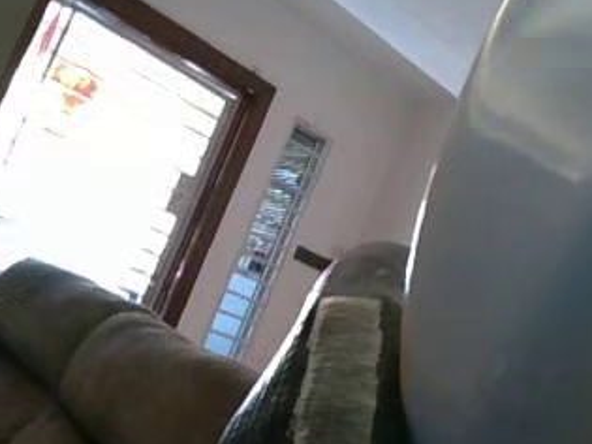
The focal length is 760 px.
Camera distance of the point at <461, 379> (cm)? A rough figure will do. Write numbers in words.
six centimetres
What's the z-distance of the point at <457, 369> from the camera (cm)? A rough figure will do. Write numbers in words.
six centimetres
From where this photo was taken, how far away is the point at <329, 317> (cm)? A rough figure will do. Write numbers in words.
seven centimetres
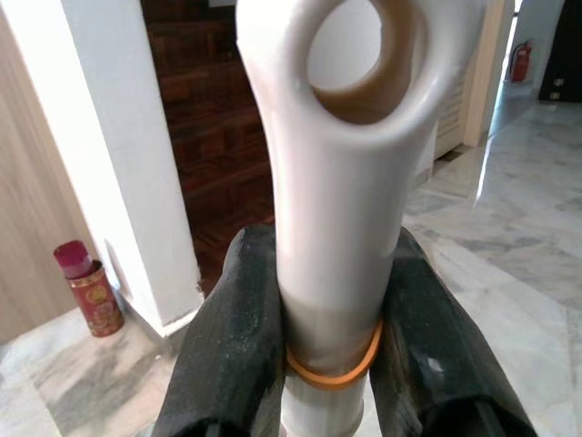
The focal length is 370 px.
Camera distance of the point at <553, 370> (cm)? A rough figure will do. Write numbers in words.
ninety-five centimetres
What's the z-distance of the point at <21, 206> from the camera (cm)? A rough figure will do. Write numbers in words.
one hundred seven centimetres
From where this photo was taken, how far away is the point at <364, 148> (cm)? A rough figure will do. Write numbers in words.
six centimetres
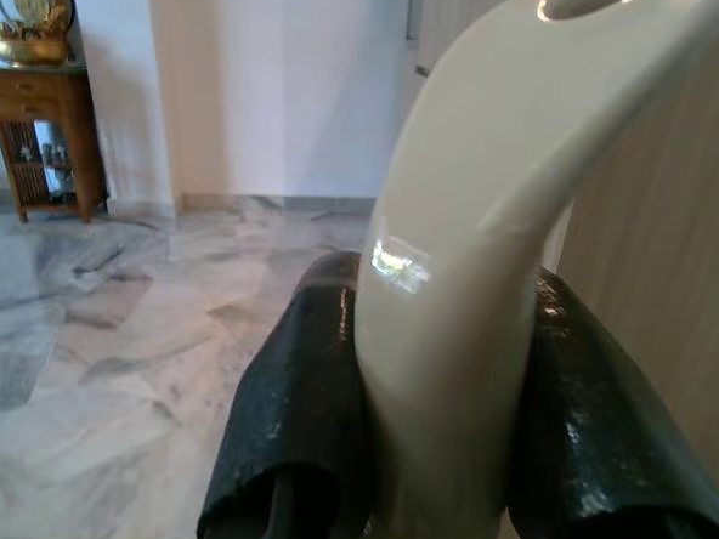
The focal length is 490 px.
Camera distance of the point at <441, 532> (cm)? A rough figure will do. Write numbers in words.
six centimetres
What's the z-distance of the point at <483, 484> from the camera (cm)? A rough figure will do. Write numbers in words.
six centimetres
From where this photo was taken, how far away is the point at <77, 525> (cm)? A rough figure will do. Write numbers in words.
ninety-one centimetres
